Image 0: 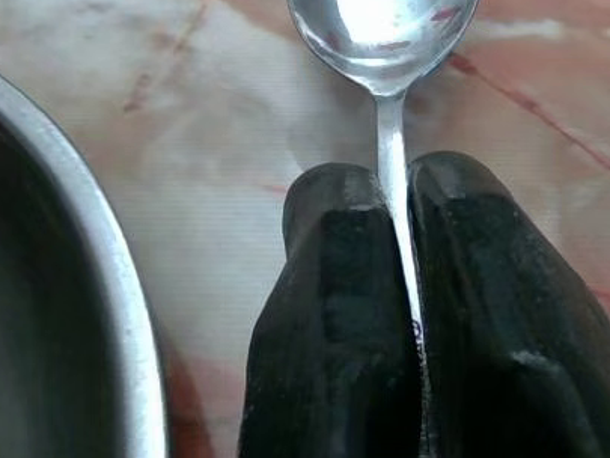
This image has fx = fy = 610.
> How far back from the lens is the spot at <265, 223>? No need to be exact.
13 centimetres.
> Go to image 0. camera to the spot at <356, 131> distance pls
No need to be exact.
14 centimetres.
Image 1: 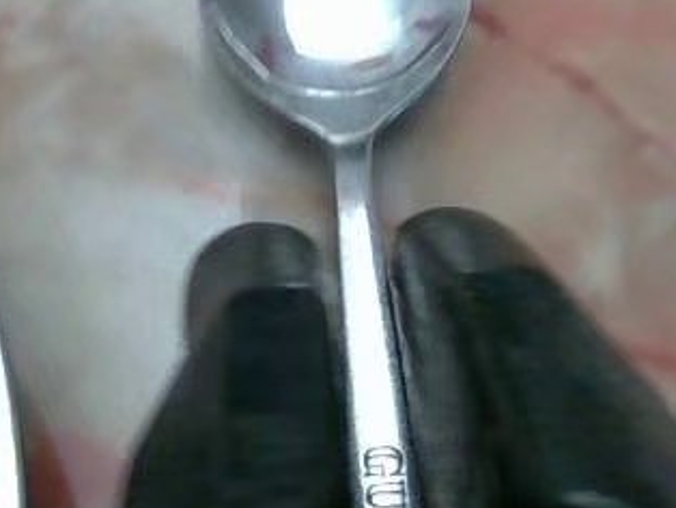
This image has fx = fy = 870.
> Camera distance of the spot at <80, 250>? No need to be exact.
11 centimetres.
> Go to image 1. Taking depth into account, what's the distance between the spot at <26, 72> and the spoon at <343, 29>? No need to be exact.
5 centimetres.
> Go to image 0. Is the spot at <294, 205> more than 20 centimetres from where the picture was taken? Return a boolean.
False
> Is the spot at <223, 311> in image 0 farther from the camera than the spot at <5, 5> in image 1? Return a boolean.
False
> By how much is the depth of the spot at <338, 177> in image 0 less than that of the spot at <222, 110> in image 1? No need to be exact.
3 centimetres.
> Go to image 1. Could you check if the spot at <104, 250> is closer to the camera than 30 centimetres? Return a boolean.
True
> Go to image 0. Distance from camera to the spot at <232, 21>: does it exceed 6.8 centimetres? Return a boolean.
True
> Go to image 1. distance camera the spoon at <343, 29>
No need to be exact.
13 centimetres.
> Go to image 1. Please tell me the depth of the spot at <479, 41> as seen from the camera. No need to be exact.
14 centimetres.
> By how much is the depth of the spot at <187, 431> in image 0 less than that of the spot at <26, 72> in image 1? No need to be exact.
3 centimetres.
